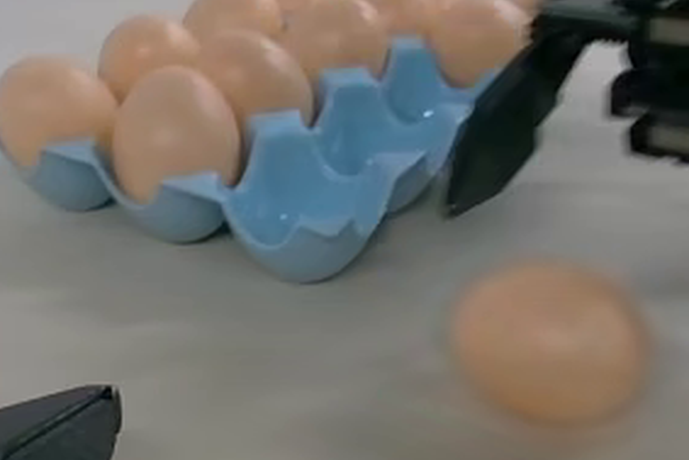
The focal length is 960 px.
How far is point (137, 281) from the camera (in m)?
0.288
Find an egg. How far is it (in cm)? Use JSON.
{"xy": [174, 130], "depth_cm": 28.0}
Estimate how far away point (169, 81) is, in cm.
28.6
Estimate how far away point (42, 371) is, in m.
0.249
